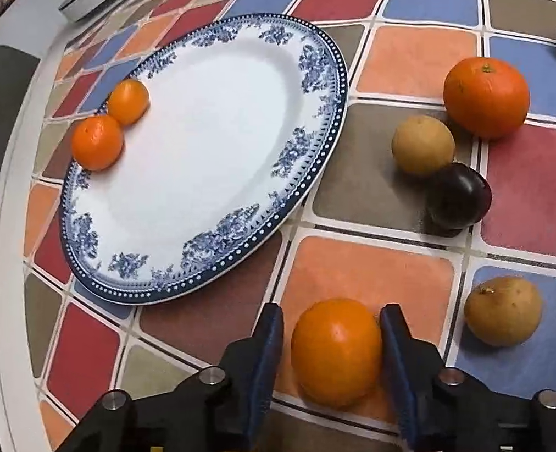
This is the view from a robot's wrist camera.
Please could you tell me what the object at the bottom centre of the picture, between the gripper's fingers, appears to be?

A round orange fruit

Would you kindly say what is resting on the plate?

Two small orange fruits

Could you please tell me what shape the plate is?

The plate is oval.

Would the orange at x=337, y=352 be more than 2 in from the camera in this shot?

Yep

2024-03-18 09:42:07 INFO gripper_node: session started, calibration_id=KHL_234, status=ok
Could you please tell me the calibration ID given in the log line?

KHL_234

